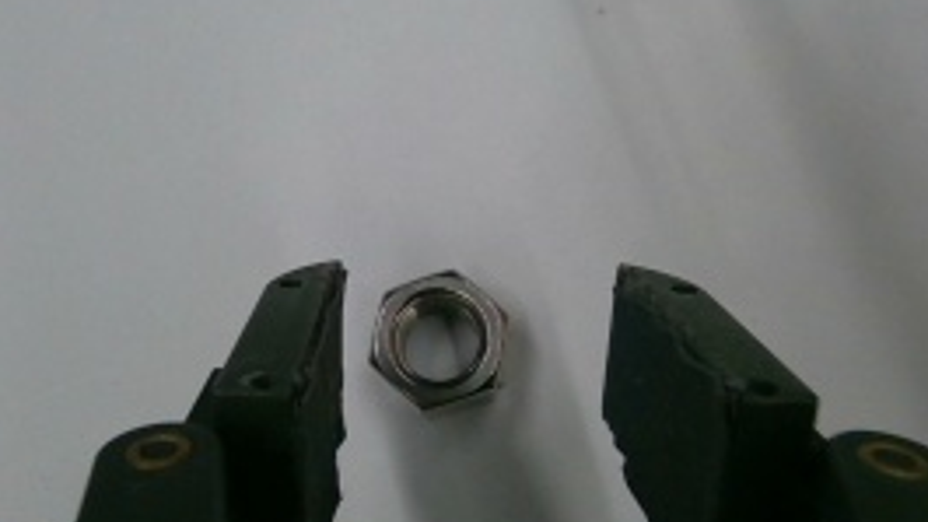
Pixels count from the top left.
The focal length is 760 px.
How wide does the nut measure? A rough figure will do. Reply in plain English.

To fit around the nut, the fingers should spread 22 millimetres.

